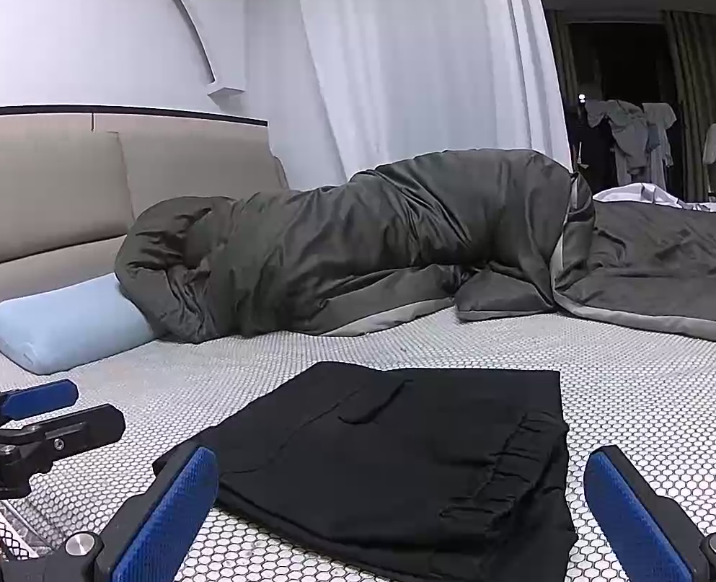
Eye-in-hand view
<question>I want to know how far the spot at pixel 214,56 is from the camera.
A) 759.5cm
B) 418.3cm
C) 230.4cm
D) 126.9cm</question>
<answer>C) 230.4cm</answer>
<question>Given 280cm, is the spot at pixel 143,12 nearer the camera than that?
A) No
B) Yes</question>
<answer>B) Yes</answer>
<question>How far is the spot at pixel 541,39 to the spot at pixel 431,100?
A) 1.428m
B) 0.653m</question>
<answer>B) 0.653m</answer>
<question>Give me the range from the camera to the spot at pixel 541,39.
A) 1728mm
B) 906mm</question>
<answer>A) 1728mm</answer>
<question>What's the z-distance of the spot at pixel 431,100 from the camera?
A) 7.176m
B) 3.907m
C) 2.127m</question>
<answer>C) 2.127m</answer>
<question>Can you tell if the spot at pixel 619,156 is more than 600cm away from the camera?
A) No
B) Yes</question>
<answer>A) No</answer>
